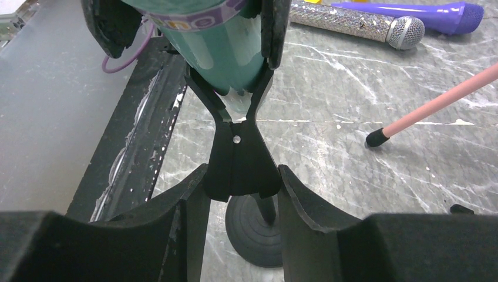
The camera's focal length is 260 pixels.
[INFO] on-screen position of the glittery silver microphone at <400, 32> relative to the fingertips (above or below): above
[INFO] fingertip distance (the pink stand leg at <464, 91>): 24.9 cm
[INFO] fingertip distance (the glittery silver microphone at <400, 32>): 38.7 cm
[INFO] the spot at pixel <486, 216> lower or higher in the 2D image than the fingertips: lower
